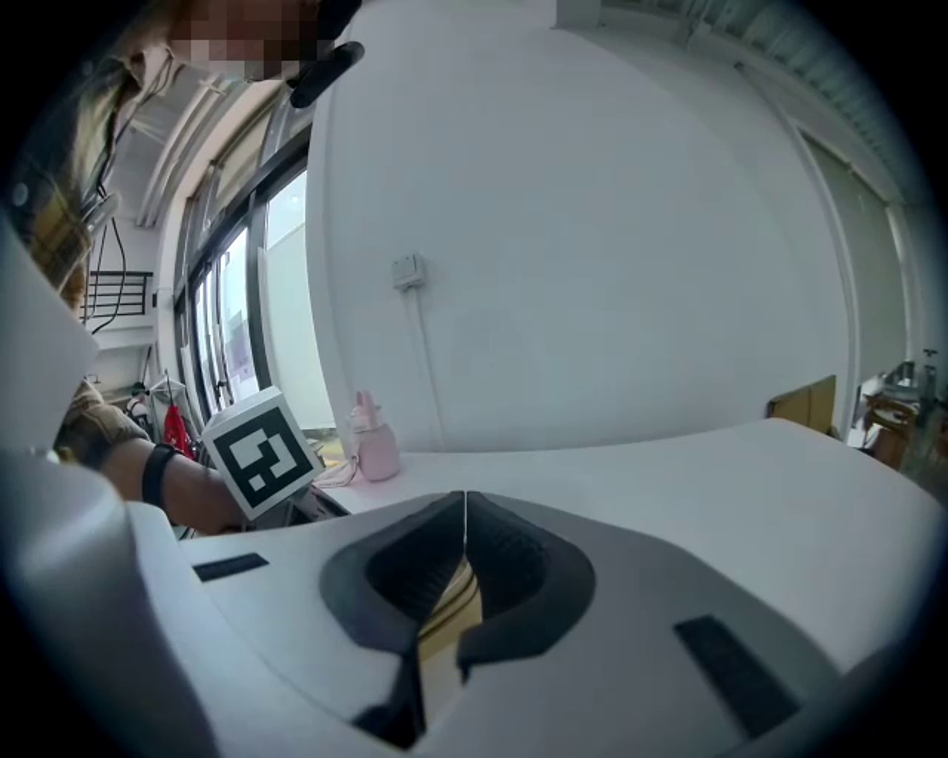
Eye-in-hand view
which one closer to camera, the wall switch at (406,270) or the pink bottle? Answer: pink bottle
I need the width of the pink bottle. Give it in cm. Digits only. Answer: 8.0
